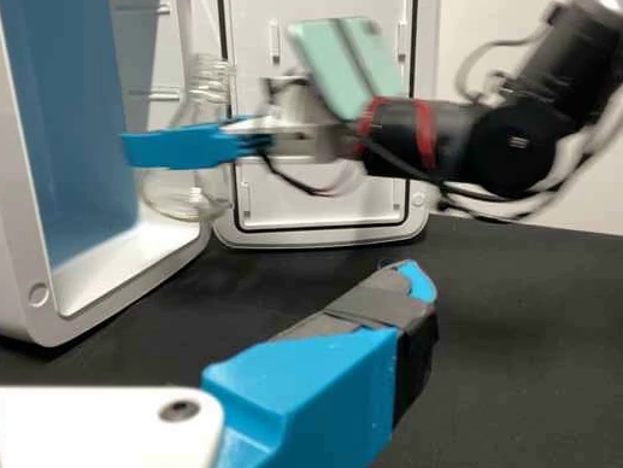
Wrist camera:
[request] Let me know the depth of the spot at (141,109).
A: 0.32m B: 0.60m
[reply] B: 0.60m
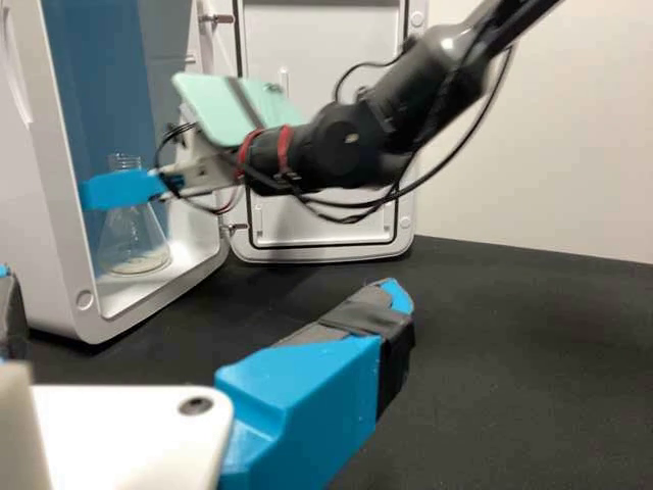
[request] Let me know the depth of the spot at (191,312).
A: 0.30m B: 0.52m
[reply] B: 0.52m
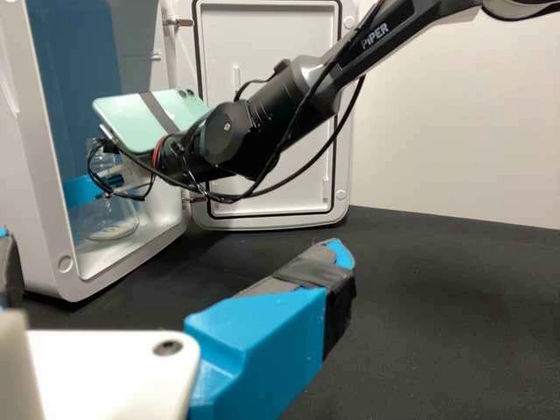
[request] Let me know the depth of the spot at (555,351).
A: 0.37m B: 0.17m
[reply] A: 0.37m
